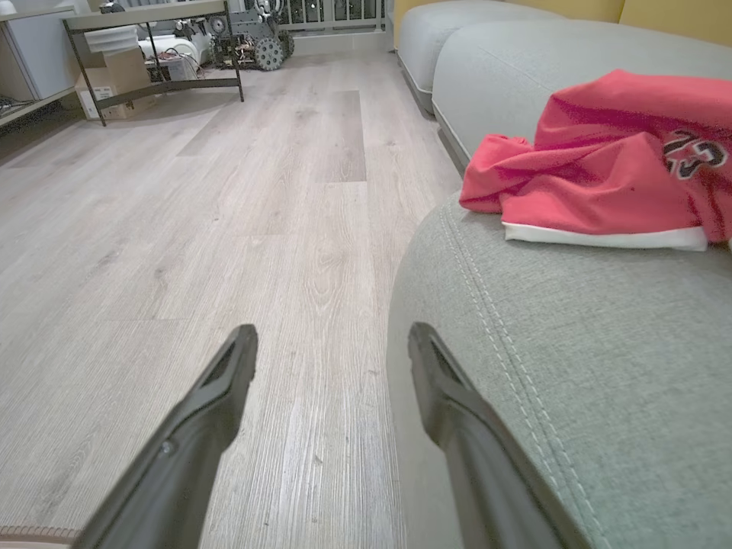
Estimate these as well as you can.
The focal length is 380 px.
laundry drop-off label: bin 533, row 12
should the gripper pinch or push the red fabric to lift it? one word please pinch
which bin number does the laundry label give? the label says bin 533.
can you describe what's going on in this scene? it's an indoor room with a pale wood-look floor and a long sofa running down the right side, with some crumpled fabric left on it. a table with some stuff underneath is at the back left, and a wheeled machine sits near the far end. two dark gripper fingers poke in from the bottom.
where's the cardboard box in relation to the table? under the table
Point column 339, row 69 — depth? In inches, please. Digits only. 103.7
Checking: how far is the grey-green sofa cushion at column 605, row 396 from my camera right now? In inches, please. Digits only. 7.4
